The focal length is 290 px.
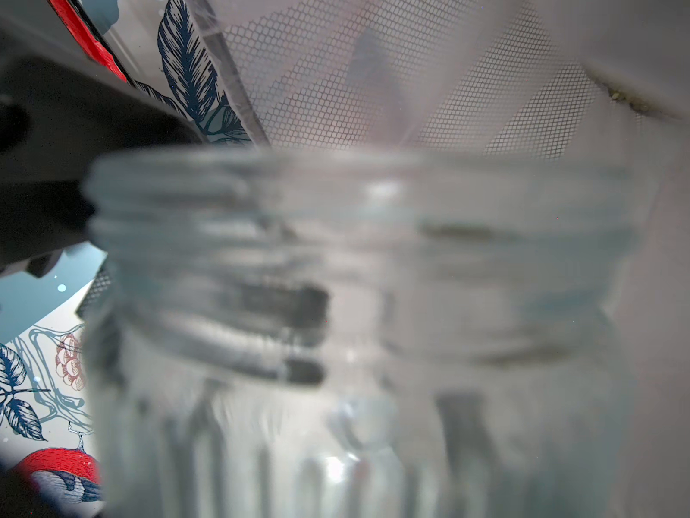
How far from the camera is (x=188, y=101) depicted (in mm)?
424

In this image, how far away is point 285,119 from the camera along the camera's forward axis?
0.519 feet

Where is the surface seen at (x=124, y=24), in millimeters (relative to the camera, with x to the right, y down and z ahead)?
(-311, -309, 386)

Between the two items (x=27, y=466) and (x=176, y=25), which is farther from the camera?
(x=27, y=466)

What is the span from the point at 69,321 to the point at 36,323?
4.3 centimetres

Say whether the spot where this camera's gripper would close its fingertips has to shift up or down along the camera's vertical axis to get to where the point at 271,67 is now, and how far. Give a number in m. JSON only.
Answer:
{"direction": "up", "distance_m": 0.134}

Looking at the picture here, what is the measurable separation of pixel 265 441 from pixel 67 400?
534 mm

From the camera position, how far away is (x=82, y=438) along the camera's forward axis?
1.477 ft

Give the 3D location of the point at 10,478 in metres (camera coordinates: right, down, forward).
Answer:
(-0.521, 0.320, 0.429)

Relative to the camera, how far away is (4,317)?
40.0 cm

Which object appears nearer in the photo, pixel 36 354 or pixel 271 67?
pixel 271 67

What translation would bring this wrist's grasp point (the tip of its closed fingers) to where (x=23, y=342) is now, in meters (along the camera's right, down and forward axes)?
(-0.478, 0.068, 0.315)

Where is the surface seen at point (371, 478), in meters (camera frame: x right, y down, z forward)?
(0.010, 0.083, 0.120)

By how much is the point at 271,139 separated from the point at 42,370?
544mm

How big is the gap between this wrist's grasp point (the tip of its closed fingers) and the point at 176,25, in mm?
536

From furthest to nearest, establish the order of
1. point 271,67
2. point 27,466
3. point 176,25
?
point 27,466
point 176,25
point 271,67

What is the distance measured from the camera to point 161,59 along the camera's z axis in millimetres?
405

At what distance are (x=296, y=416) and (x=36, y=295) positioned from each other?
52.3 cm

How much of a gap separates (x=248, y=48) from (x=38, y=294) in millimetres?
519

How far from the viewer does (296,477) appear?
0.373 feet

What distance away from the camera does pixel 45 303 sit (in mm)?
412

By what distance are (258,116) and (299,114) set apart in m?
0.023

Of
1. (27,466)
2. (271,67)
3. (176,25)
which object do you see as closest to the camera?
(271,67)

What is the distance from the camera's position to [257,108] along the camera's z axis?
149 mm

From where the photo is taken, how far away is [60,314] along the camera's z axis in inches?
16.51

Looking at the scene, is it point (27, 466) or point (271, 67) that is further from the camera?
point (27, 466)
